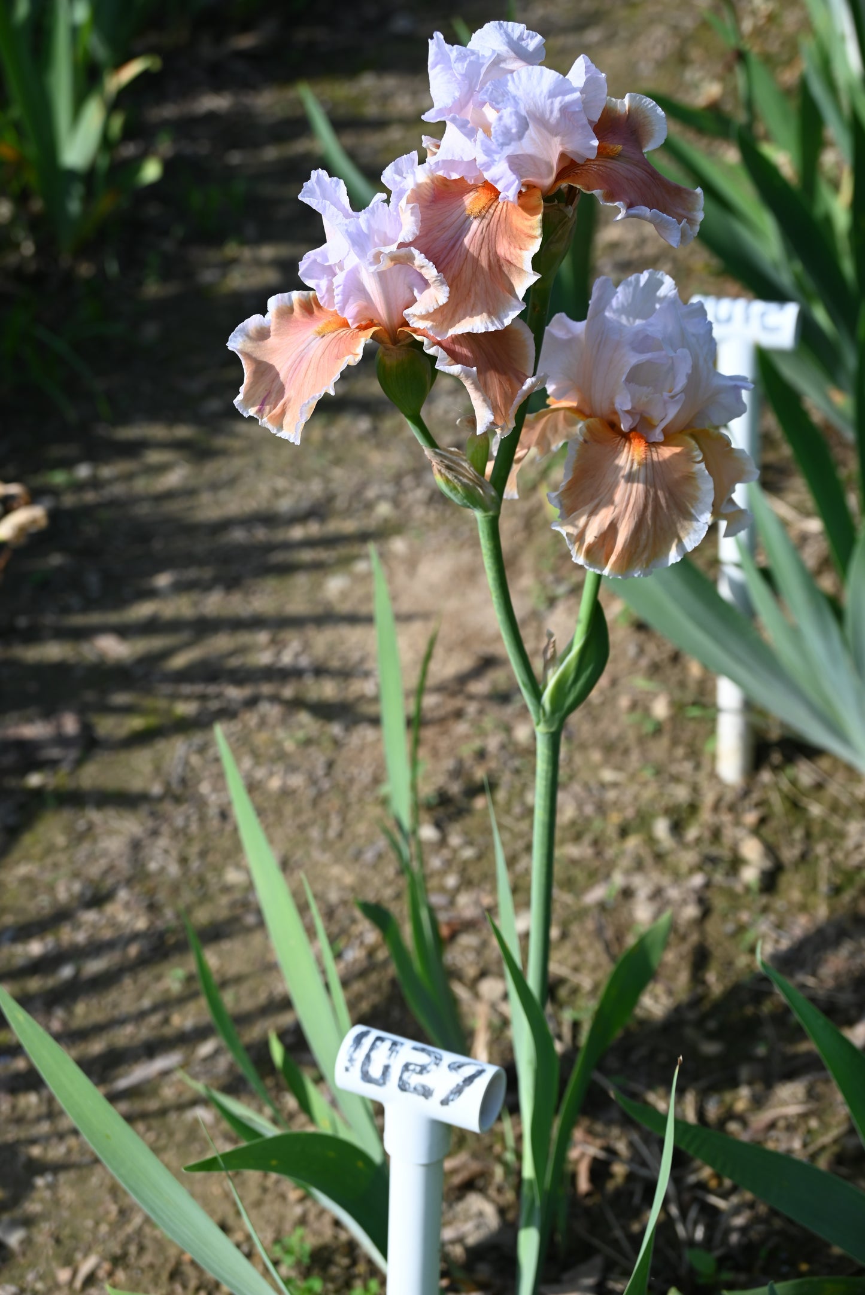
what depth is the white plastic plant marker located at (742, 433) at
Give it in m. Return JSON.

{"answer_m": 1.55}

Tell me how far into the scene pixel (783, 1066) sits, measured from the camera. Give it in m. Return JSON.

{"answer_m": 1.47}

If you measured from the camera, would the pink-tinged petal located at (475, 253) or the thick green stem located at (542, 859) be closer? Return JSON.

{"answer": "pink-tinged petal"}

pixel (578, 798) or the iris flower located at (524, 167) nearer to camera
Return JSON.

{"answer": "iris flower located at (524, 167)"}

